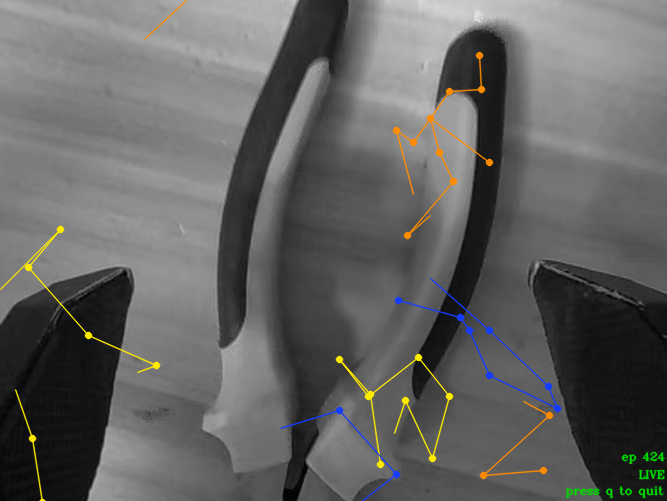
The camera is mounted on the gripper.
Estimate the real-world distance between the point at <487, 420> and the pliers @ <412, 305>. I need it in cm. 3.9
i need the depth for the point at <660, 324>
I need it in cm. 7.5
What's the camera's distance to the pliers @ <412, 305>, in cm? 12.7
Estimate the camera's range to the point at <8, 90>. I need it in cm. 13.8
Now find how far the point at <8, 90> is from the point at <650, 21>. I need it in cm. 15.9
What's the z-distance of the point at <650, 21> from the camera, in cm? 14.6
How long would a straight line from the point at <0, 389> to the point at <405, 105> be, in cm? 11.1
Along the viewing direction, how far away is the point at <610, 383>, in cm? 8.3
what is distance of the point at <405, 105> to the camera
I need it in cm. 14.3
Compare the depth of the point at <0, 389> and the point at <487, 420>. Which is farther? point at <487, 420>
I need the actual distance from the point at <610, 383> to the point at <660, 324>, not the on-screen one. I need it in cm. 1.2
